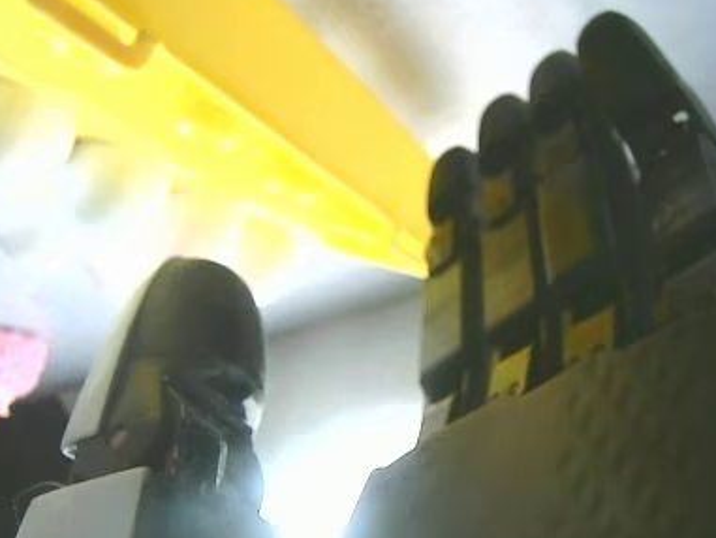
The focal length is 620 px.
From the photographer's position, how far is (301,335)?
1.785 feet

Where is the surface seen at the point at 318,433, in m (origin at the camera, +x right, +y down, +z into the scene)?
(-0.032, 0.140, 0.540)

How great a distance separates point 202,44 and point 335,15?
0.305 feet

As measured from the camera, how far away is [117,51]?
139 mm

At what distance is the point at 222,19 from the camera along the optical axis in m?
0.159

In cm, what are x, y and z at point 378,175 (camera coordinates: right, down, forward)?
(0.7, -3.3, 22.1)

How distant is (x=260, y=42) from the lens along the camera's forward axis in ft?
0.558

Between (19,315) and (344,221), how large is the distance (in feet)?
0.986

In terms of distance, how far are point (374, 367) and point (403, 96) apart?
0.926 feet

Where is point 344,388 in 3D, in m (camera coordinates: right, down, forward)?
(-0.010, 0.100, 0.526)

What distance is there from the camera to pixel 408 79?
0.268 metres

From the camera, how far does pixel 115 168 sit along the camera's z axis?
0.253 meters

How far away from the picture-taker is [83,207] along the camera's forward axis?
25.4cm

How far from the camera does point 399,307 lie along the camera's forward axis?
505mm

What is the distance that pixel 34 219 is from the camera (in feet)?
0.878
